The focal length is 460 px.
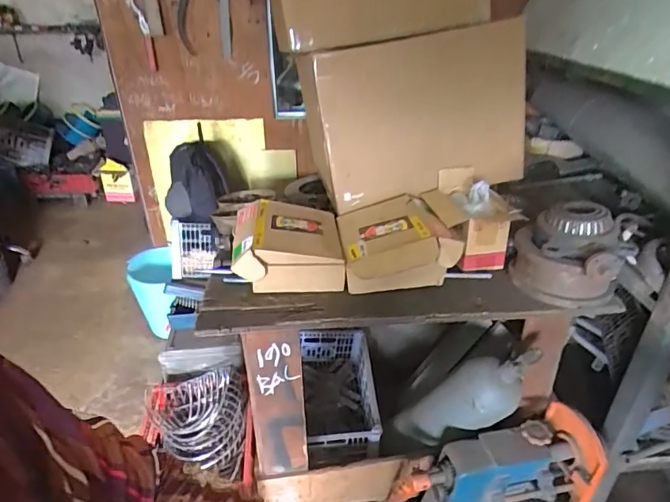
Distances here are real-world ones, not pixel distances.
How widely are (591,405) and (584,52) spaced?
0.962m

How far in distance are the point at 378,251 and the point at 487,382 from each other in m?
0.402

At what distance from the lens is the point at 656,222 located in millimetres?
1244

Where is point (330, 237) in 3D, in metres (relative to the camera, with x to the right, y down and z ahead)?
(-0.011, -0.032, 1.113)

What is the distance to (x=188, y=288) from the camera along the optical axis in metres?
1.475

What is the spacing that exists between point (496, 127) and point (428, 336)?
0.785 m

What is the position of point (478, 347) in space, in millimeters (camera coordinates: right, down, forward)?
(407, 274, 1287)

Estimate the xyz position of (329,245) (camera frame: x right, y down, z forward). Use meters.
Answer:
(-0.012, -0.012, 1.097)

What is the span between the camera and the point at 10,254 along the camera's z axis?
2.361 m

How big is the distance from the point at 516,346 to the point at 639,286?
0.305 m

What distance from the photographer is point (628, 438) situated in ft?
3.468

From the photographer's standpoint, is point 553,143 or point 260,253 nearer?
point 260,253

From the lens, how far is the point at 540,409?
1.212 meters

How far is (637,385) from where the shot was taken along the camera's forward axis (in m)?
0.996

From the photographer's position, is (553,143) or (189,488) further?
(553,143)

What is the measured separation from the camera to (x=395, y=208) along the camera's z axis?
118.8cm

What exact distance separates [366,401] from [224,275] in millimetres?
675

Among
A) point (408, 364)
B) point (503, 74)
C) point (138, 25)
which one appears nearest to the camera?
point (503, 74)

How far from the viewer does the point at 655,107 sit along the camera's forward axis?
1.210 m

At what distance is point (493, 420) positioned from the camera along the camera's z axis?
1.090m

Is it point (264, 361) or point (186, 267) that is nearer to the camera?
point (264, 361)

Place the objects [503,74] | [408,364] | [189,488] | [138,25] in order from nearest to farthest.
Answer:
[189,488] → [503,74] → [138,25] → [408,364]

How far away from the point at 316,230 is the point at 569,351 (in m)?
0.894
